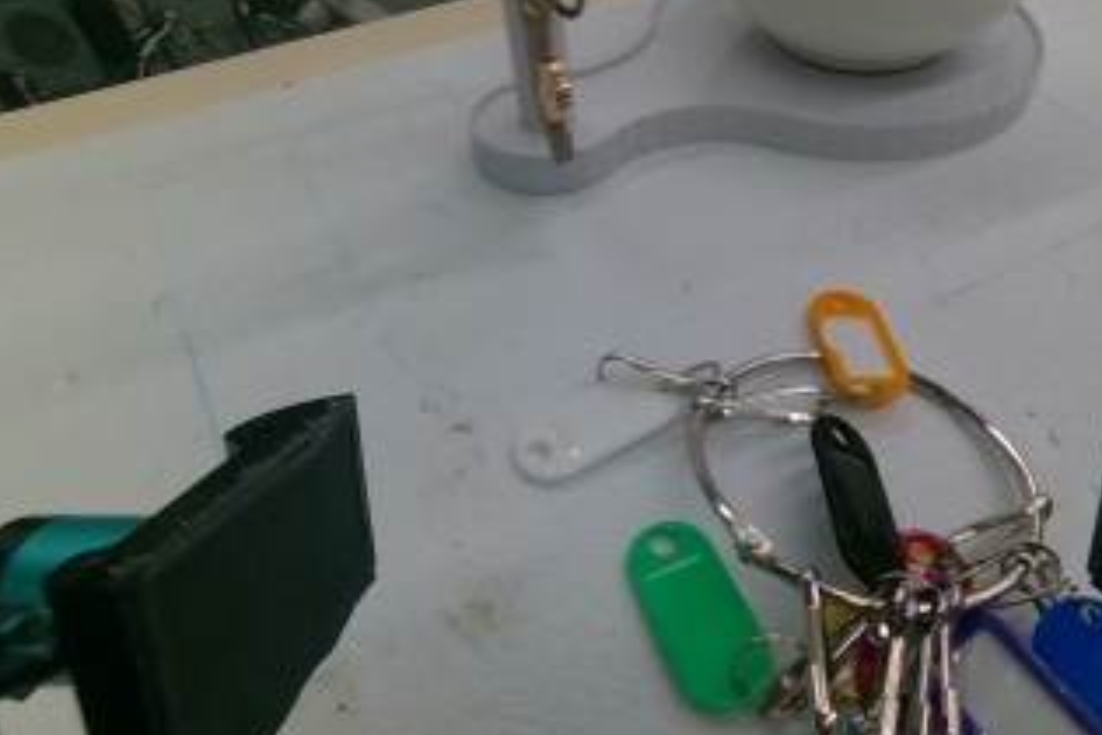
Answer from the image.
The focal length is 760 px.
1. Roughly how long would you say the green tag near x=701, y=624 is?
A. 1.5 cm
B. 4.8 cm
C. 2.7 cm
B
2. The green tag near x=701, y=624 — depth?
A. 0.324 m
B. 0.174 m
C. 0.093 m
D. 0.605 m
B
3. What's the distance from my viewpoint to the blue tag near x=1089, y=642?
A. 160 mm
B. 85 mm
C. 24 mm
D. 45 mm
A
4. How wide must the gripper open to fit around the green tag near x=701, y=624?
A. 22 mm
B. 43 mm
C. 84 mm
A
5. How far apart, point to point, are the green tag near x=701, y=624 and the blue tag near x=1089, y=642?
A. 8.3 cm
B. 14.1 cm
A
